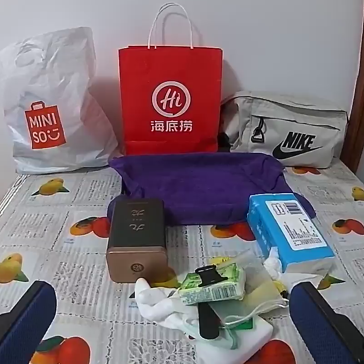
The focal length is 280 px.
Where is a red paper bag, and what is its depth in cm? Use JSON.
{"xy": [172, 102], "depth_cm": 60.2}
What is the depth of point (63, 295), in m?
0.354
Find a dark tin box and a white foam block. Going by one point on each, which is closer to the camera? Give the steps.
Dark tin box: pixel (135, 238), depth ≈ 37.0 cm
White foam block: pixel (226, 358), depth ≈ 26.2 cm
Comparison: 26.2 < 37.0
Closer to the camera: white foam block
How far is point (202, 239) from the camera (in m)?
0.464
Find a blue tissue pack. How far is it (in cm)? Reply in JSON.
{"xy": [287, 231], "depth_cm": 39.2}
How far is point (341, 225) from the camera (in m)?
0.494
